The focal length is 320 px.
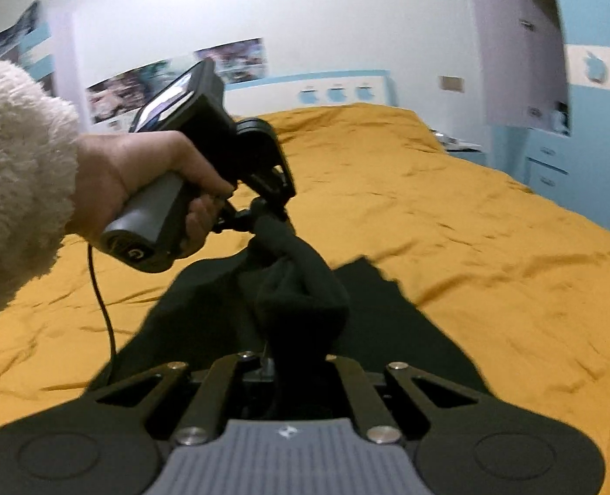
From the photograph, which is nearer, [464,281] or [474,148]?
[464,281]

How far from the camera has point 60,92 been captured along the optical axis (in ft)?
5.28

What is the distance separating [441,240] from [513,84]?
5.601 feet

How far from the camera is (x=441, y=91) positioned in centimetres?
190.4

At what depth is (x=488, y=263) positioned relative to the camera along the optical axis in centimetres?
40.0

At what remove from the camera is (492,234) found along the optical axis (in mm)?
486

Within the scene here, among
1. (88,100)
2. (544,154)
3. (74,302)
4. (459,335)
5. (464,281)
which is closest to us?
(459,335)

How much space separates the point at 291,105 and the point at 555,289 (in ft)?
6.25

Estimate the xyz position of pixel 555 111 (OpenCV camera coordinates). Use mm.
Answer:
(1571, -877, 1485)

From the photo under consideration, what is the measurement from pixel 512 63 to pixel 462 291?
1.88m

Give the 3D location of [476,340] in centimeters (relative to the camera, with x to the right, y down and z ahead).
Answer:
(16.2, 8.5, 27.0)

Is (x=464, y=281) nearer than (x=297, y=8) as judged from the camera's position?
Yes

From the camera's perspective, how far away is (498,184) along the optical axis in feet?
2.44

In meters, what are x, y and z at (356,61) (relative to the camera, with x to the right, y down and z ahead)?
(0.335, -1.192, 1.845)

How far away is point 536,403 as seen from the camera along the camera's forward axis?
181mm

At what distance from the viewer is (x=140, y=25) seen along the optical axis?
5.503 feet

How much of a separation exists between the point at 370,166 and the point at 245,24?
1463 mm

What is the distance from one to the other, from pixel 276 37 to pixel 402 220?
1790 mm

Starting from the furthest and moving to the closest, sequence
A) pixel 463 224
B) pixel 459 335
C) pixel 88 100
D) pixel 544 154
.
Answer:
pixel 88 100, pixel 544 154, pixel 463 224, pixel 459 335

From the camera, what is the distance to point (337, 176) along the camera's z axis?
1012mm

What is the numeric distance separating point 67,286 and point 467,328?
64.7 cm

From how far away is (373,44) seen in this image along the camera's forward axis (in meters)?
1.79

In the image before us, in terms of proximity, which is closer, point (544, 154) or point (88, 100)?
point (544, 154)
